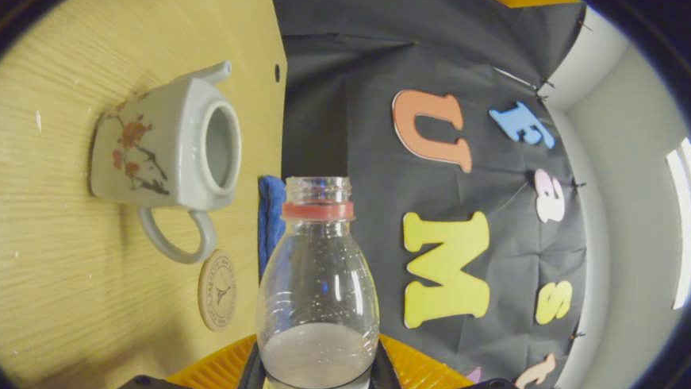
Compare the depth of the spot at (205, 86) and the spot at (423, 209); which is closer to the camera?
the spot at (205, 86)

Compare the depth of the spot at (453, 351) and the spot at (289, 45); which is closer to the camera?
the spot at (453, 351)

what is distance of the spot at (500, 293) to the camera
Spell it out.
sixty-eight centimetres

